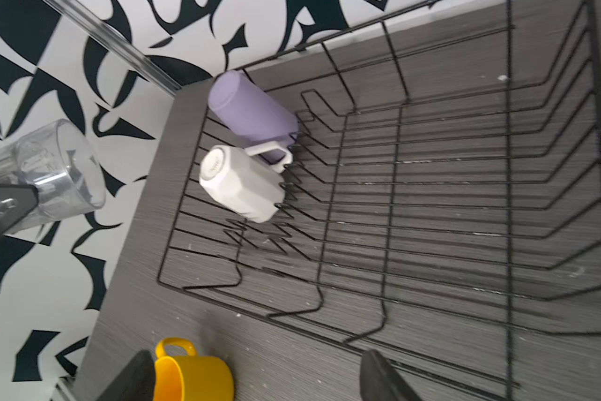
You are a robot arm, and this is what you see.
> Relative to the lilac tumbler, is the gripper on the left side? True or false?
False
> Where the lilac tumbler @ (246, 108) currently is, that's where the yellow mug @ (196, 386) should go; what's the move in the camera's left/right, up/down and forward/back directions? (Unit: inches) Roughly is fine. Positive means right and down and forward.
(2, -12, 2)
